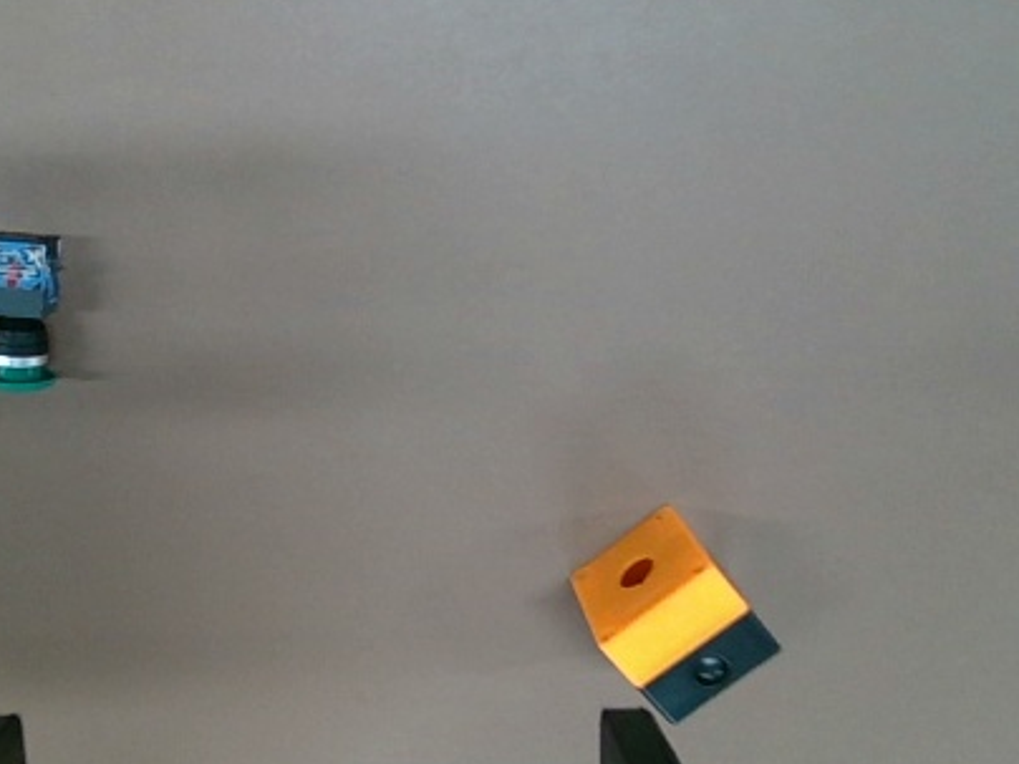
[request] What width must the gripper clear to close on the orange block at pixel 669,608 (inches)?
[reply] 2.9
